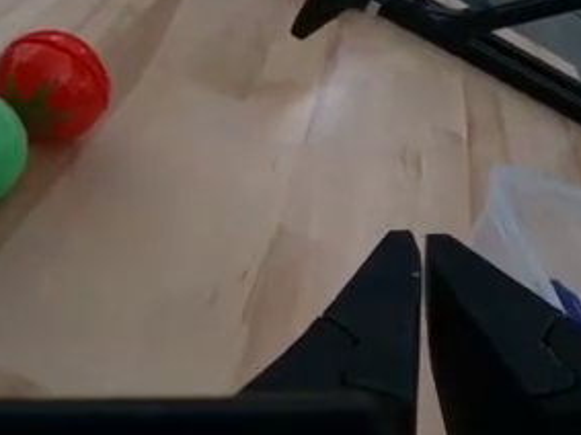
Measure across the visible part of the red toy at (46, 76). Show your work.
Real size ≈ 5.3 cm
Edge pixels: (16, 40), (90, 128)
Size in pixels = √((90 − 16)² + (128 − 40)²) = 115 px
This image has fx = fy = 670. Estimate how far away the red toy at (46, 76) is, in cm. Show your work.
Depth = focal length × real size / size in pixels = 670 × 5.3 / 115 = 30.9 cm
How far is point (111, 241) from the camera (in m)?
0.31
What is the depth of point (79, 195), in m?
0.32
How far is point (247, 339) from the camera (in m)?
0.31
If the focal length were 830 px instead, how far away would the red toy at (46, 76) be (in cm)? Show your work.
Depth = focal length × real size / size in pixels = 830 × 5.3 / 115 = 38.3 cm
